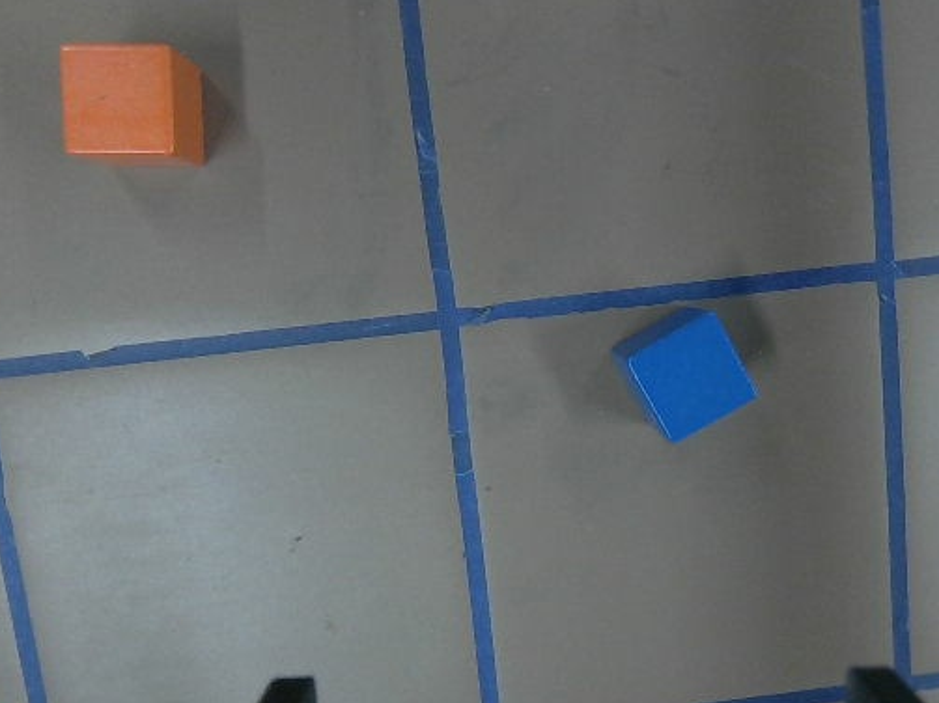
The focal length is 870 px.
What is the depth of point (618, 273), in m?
0.460
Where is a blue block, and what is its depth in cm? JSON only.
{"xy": [684, 370], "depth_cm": 41.8}
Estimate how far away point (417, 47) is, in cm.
44.0
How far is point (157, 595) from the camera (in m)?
0.467
